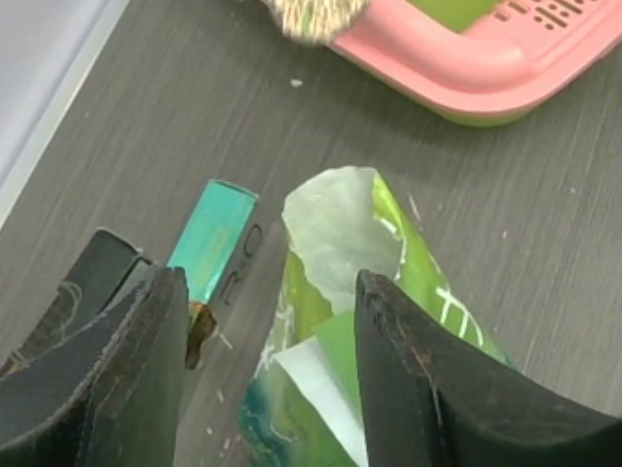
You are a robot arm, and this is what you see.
**Question:** Where would you grab the litter box located at (515, 67), its left or right side, to pull it in toward the middle of the image?
(1) left (2) right
**Answer:** (1)

**Question:** Which side of centre would the teal box located at (211, 238) appear on in a copy of this photo wrongly mirrored left-to-right twice, right or left?
(1) left (2) right
**Answer:** (1)

**Question:** A person stands in front of the camera, facing it. Which of their hands, left or right, is farther from the teal box located at (211, 238)?
(1) right (2) left
**Answer:** (2)

**Question:** Should someone behind the camera, looking the same way, grab the litter box located at (515, 67) with their right or left hand if they want to reach across their body?
(1) left (2) right
**Answer:** (1)

